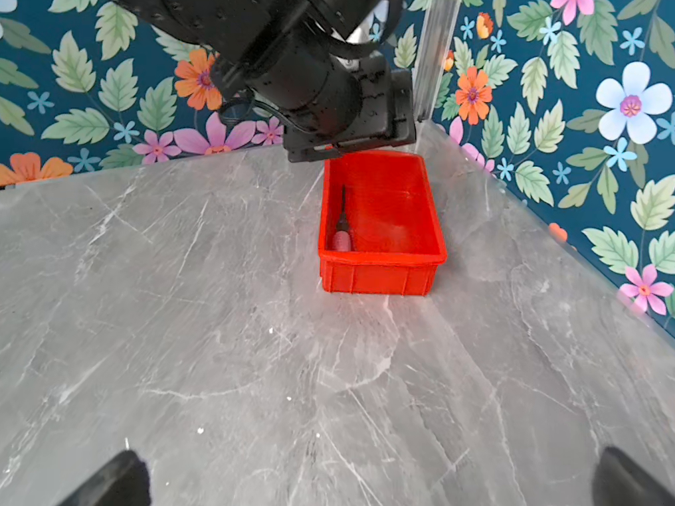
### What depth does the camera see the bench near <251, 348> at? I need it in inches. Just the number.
17.0

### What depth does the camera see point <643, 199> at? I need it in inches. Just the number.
20.5

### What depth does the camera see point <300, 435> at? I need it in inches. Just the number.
15.0

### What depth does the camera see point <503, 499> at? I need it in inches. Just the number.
14.5

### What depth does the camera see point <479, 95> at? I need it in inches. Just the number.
27.6

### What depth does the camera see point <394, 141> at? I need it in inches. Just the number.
14.0

